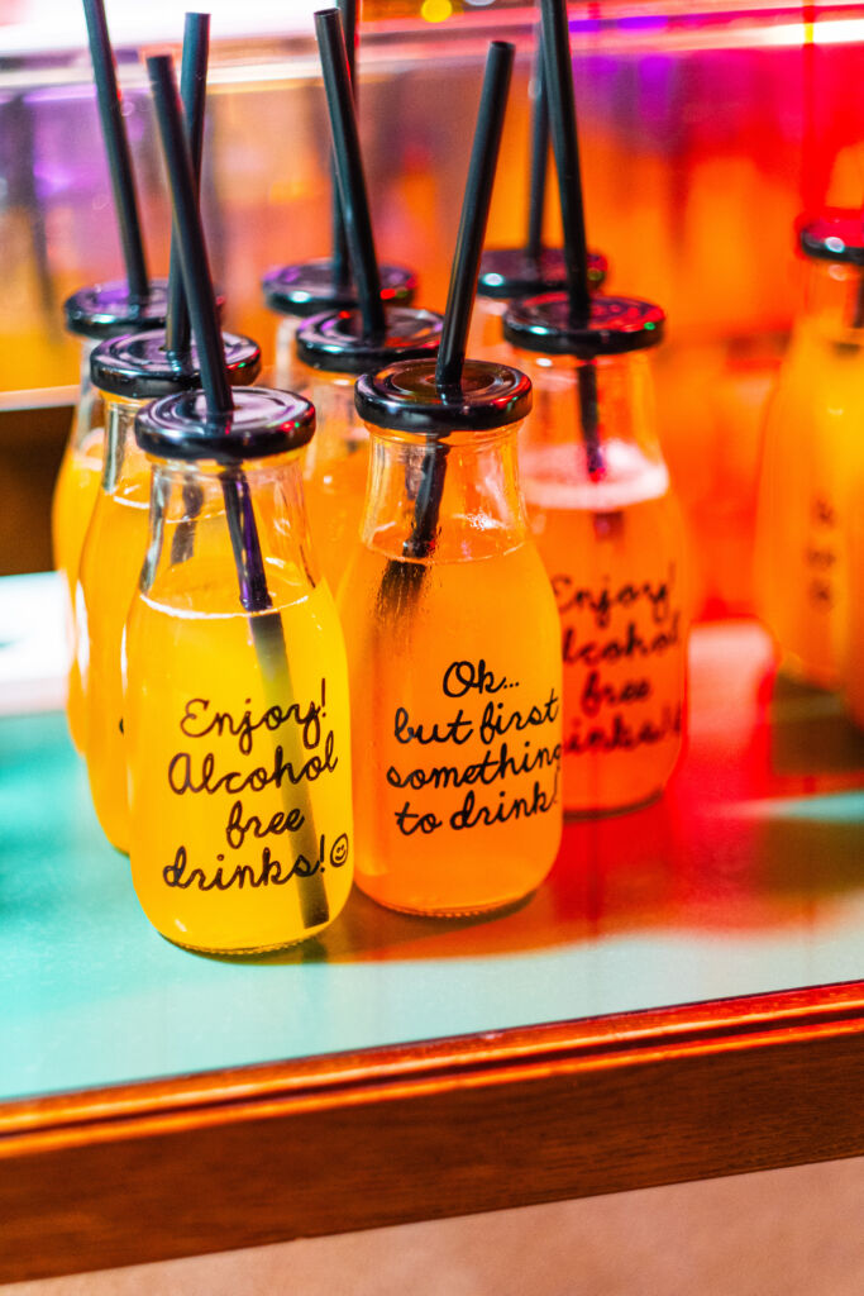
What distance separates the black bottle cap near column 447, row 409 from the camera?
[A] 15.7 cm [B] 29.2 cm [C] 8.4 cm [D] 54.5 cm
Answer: [D]
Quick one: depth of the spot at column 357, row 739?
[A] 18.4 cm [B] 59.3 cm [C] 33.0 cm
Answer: [B]
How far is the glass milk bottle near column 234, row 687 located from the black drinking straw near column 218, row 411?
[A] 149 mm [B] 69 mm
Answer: [B]
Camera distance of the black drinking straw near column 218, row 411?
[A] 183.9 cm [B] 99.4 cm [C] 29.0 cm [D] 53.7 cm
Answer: [D]
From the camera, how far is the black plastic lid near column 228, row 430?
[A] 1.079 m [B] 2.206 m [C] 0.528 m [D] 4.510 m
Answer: [C]
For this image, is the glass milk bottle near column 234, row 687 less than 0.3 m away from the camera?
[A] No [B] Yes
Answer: [A]
